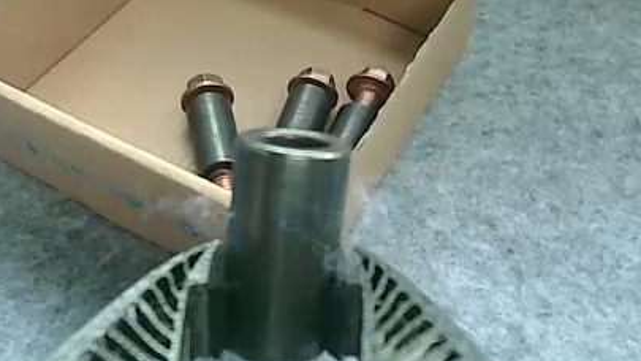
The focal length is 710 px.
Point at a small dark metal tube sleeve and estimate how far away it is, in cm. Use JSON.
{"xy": [284, 244], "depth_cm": 10.7}
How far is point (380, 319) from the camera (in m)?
0.103
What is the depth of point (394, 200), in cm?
26.5
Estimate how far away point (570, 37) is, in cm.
32.3
